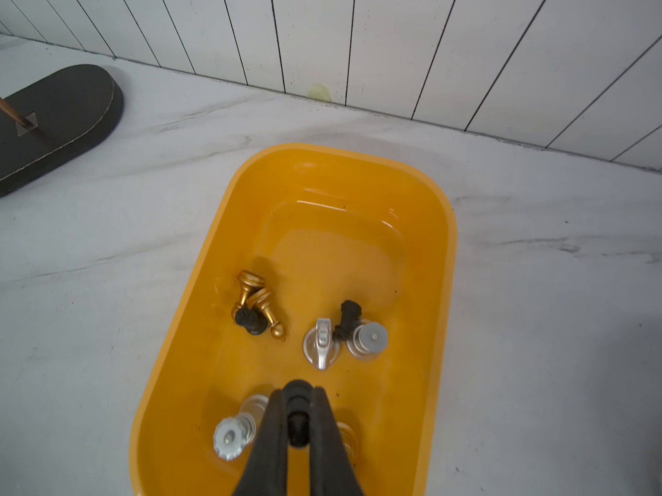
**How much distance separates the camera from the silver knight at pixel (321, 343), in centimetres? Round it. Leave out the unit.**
18

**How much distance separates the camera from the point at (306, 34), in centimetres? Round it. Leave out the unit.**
27

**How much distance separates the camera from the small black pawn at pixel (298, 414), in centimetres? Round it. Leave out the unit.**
9

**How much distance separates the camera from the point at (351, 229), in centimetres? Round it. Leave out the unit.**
26

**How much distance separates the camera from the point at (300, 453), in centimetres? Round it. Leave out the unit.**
20

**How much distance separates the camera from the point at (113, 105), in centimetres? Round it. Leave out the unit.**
29

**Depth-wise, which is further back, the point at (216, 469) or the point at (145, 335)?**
point at (145, 335)

